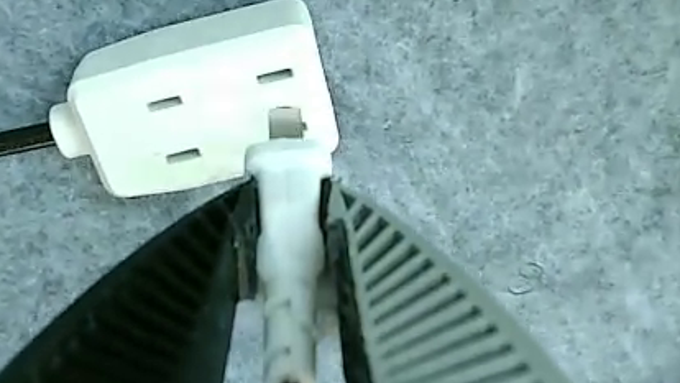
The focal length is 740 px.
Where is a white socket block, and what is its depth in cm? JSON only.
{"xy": [168, 106], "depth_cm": 14.7}
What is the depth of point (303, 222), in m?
0.13
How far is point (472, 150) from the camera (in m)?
0.18
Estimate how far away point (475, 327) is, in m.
0.09
